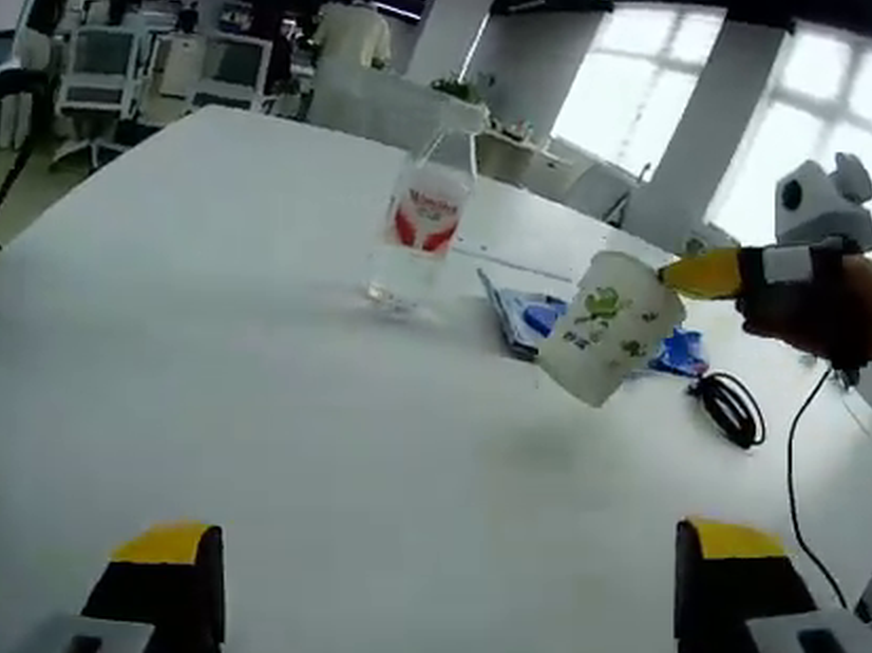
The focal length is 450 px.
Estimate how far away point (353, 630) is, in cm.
14.6
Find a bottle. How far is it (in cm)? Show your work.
Location: (429, 195)
Opposite edges: (390, 206), (457, 231)
Span in the image = √((457 - 390)² + (231 - 206)²) = 72 px
True span ≈ 5.2 cm
Depth = focal length × true span / span in the image = 450 × 5.2 / 72 = 32.5 cm
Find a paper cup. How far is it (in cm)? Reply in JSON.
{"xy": [613, 328], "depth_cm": 26.2}
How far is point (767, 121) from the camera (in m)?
2.190
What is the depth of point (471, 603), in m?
0.177
